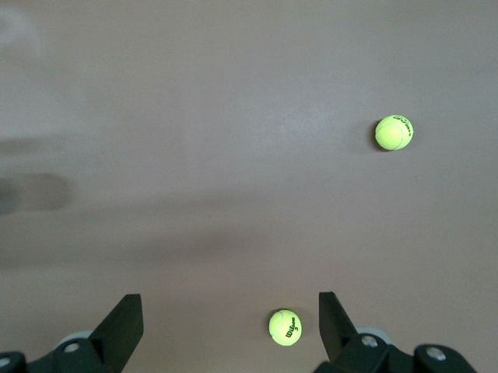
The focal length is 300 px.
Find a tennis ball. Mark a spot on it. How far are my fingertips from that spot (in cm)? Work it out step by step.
Where the fingertips would meet: at (230, 297), depth ≈ 16.4 cm
Tennis ball: at (285, 329), depth ≈ 60.0 cm
Forward = object depth − fingertip depth = 60.0 − 16.4 = 43.6 cm
Right of the fingertips ≈ 8.1 cm
Down from the fingertips ≈ 22.5 cm
Total distance = √(forward² + right² + down²) = √(43.6² + 8.1² + 22.5²) = 49.7 cm
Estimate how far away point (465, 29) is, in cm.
58.5
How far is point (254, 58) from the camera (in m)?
0.60
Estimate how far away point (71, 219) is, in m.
0.64
